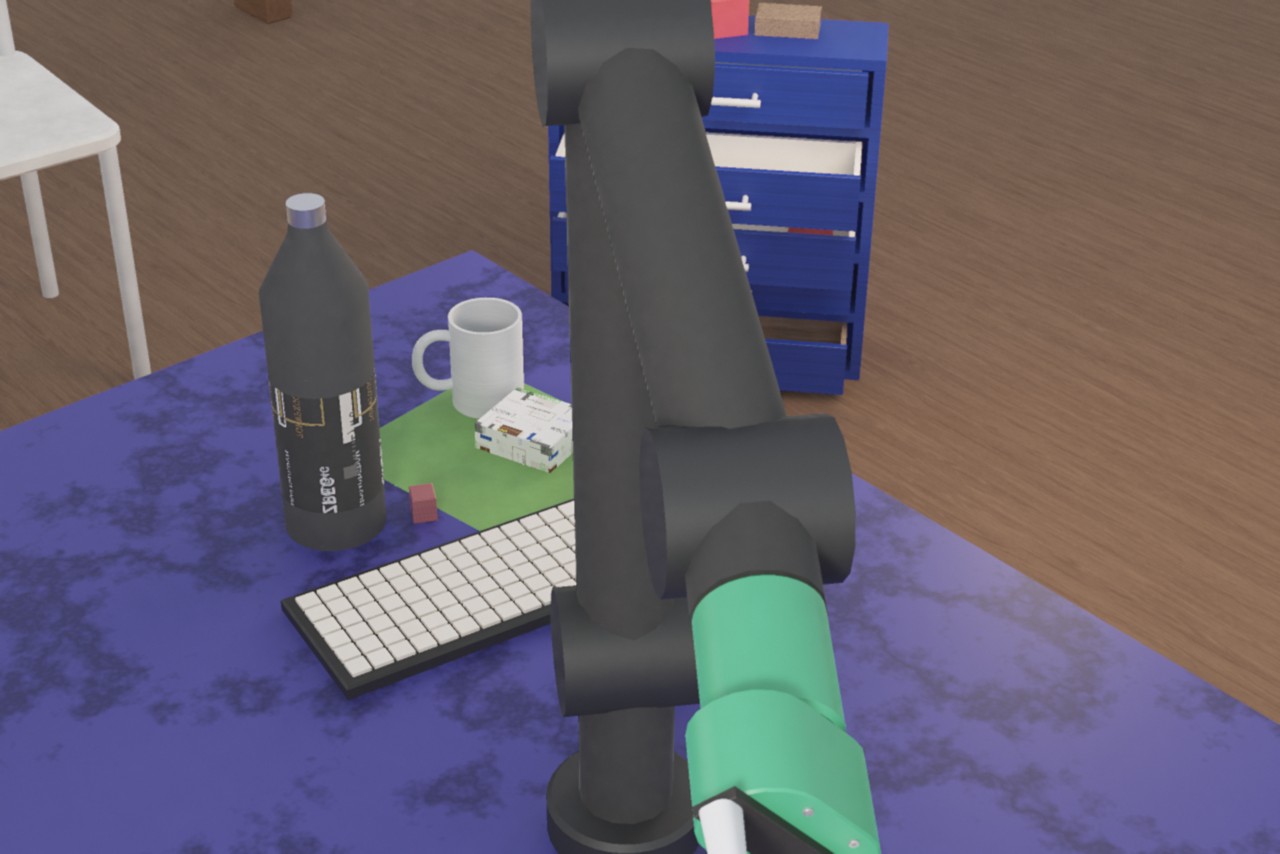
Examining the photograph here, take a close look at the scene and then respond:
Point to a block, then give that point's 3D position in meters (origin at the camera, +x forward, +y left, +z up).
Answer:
(423, 503), at (1.660, 0.189, -0.067)

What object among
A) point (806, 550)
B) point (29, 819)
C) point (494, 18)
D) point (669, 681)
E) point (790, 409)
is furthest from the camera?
point (494, 18)

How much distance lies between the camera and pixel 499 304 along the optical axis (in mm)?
1817

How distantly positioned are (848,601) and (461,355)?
0.447 meters

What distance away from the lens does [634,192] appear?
1.008 m

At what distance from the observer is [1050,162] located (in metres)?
3.931

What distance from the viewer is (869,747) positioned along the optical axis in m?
1.438

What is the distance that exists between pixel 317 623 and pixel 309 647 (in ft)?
0.066

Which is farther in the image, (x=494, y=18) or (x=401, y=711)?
(x=494, y=18)

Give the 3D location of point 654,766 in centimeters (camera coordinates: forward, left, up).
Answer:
(129.9, -1.0, -23.1)

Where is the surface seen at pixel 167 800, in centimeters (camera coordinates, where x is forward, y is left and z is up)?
(138.4, 34.3, -27.1)

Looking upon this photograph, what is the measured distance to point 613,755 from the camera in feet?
4.221

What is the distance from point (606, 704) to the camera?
1248 mm

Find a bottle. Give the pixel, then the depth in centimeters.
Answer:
[322, 385], 154.6 centimeters

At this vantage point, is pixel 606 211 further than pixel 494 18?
No

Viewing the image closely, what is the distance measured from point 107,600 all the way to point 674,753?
514mm

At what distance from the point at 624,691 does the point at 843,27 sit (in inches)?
77.63

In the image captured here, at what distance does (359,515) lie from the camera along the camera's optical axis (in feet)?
5.341

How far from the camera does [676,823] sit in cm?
132.1
